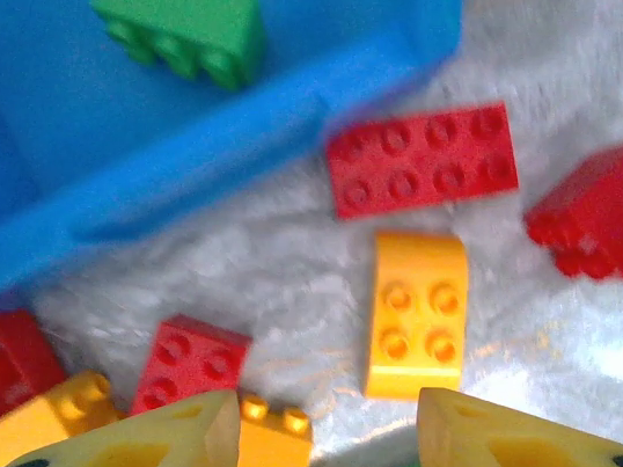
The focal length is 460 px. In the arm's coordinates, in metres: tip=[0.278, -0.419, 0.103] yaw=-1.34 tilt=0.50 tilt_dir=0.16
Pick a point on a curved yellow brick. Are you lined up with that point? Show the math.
Curved yellow brick: pixel (413, 313)
Where the gripper would land: (318, 346)
Error right in the picture ≈ 0.032 m
Error up in the picture ≈ 0.014 m
Picture right, in the arm's axes = (cos(yaw), sin(yaw)) = (cos(-1.34), sin(-1.34)) = (0.229, -0.973)
Picture up, in the arm's axes = (-sin(yaw), cos(yaw)) = (0.973, 0.229)
Move = error right · picture right + error up · picture up = 0.032 · (0.229, -0.973) + 0.014 · (0.973, 0.229) = (0.021, -0.028) m
Goal = tip + move = (0.278, -0.419) + (0.021, -0.028) = (0.299, -0.447) m
Length of the move = √(0.021² + (-0.028)²) = 0.035 m
Lined up (within 0.02 m)? 0.035 ≥ 0.02, so no
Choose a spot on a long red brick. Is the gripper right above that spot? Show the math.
Long red brick: pixel (422, 161)
Where the gripper would land: (318, 346)
Error right in the picture ≈ 0.036 m
Error up in the picture ≈ 0.066 m
Picture right, in the arm's axes = (cos(yaw), sin(yaw)) = (cos(-1.34), sin(-1.34)) = (0.229, -0.973)
Picture up, in the arm's axes = (-sin(yaw), cos(yaw)) = (0.973, 0.229)
Move = error right · picture right + error up · picture up = 0.036 · (0.229, -0.973) + 0.066 · (0.973, 0.229) = (0.072, -0.020) m
Goal = tip + move = (0.278, -0.419) + (0.072, -0.020) = (0.350, -0.439) m
Length of the move = √(0.072² + (-0.020)²) = 0.075 m
Lined up (within 0.02 m)? 0.075 ≥ 0.02, so no
